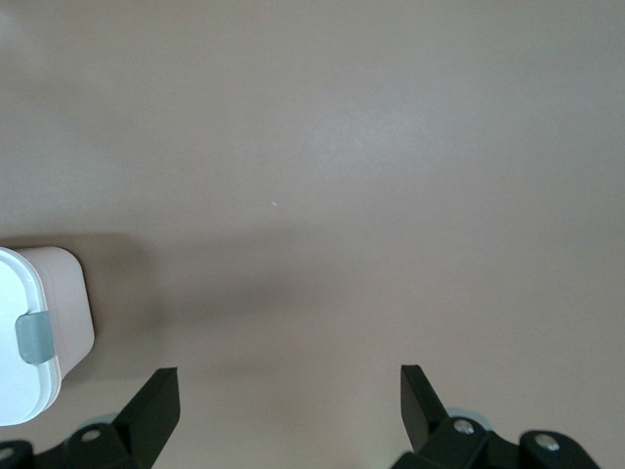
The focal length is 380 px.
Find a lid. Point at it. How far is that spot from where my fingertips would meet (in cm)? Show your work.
Where the fingertips would meet: at (289, 373), depth ~ 16.4 cm
Lid: at (29, 363), depth ~ 48.3 cm
Ahead = object depth - fingertip depth = 48.3 - 16.4 = 31.9 cm
Right of the fingertips ~ -35.7 cm
Down from the fingertips ~ 10.5 cm
Straight-line distance = sqrt(ahead**2 + right**2 + down**2) = sqrt(31.9**2 + (-35.7)**2 + 10.5**2) = 49.0 cm
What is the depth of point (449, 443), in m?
0.10
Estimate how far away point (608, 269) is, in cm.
62.1
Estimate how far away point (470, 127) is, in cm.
59.0
